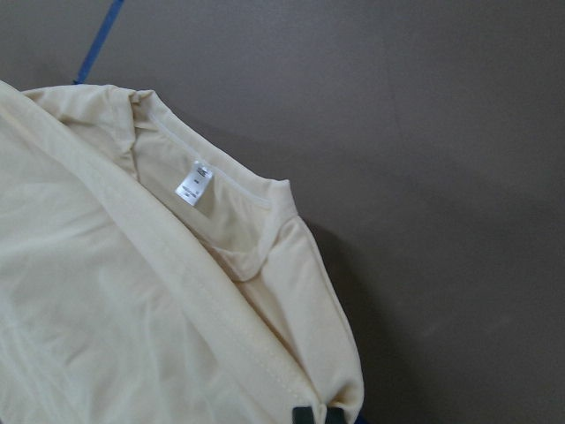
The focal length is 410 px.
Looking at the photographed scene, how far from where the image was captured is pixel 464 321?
0.223m

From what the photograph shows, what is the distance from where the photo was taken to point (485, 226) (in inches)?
8.68

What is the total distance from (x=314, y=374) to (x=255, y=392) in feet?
0.101

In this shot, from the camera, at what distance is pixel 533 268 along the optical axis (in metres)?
0.211

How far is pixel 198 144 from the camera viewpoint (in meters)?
0.249

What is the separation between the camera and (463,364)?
0.223 m

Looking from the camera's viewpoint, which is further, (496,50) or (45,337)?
(45,337)

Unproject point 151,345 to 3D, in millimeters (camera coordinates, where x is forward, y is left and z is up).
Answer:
(250, 81, -83)

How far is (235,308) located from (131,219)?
0.301ft

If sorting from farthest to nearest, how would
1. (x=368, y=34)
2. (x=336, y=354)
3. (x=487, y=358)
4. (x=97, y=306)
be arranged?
(x=97, y=306), (x=368, y=34), (x=487, y=358), (x=336, y=354)

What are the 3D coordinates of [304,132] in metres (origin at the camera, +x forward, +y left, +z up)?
(0.262, -0.013, 0.051)

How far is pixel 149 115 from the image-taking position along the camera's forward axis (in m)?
0.268

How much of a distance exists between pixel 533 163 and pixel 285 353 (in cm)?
16.0

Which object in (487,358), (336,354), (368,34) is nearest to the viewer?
(336,354)

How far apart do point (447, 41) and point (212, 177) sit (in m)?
0.155

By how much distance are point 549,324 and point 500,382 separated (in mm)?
40

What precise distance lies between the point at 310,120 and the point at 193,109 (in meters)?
0.091

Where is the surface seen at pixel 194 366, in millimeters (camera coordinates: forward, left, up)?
(234, 51, -89)

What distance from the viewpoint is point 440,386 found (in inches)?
8.93

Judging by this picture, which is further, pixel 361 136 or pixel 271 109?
pixel 271 109

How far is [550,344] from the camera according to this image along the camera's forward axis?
208mm

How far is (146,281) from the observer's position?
25.9cm

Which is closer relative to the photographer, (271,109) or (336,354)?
(336,354)
